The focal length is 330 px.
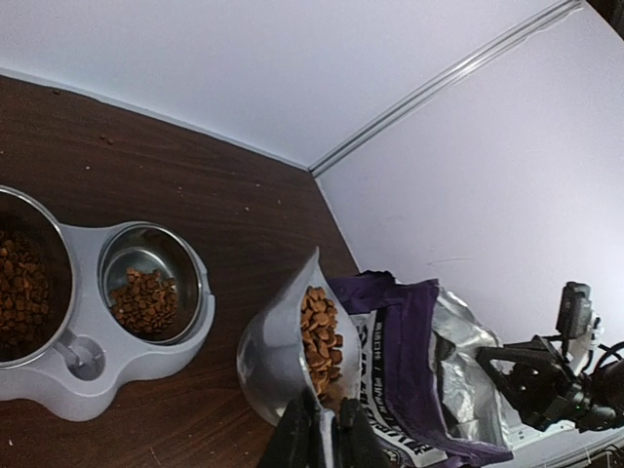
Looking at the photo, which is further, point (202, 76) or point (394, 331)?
point (202, 76)

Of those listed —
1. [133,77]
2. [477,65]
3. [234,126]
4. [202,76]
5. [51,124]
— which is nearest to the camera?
[51,124]

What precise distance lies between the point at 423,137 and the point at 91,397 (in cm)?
83.9

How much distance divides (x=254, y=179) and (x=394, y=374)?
1.557ft

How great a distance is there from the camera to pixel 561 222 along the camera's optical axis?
614 millimetres

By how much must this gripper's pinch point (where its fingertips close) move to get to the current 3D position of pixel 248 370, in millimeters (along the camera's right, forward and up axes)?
(-28, 19, 7)

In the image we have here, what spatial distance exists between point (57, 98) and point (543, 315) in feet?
3.250

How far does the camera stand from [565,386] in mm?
233

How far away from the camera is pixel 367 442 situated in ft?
0.222

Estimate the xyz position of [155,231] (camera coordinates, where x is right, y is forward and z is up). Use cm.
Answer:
(-16.6, 30.2, 1.3)

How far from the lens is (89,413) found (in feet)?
0.640

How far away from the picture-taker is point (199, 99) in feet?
1.688

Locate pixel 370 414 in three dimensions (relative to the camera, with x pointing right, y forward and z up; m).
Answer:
(0.048, 0.281, -0.162)

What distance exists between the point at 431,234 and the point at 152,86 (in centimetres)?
67.7

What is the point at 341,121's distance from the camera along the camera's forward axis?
30.51 inches

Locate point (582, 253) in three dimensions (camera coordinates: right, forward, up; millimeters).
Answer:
(597, 585, -22)

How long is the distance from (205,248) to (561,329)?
0.442m

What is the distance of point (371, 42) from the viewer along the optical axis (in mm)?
564

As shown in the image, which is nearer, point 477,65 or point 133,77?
point 133,77

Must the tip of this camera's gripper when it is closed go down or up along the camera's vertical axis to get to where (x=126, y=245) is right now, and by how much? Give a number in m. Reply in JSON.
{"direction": "up", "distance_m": 0.052}

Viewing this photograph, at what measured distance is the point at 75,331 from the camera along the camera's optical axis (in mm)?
194

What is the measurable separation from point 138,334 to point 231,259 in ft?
0.663

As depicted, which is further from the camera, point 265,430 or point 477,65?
point 477,65

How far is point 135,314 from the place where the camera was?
0.277 m

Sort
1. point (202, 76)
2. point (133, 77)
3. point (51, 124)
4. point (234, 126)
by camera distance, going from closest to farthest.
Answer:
point (51, 124)
point (133, 77)
point (202, 76)
point (234, 126)

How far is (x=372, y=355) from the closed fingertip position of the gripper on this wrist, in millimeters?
202

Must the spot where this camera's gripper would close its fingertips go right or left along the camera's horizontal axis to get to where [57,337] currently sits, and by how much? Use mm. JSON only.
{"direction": "left", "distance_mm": 183}
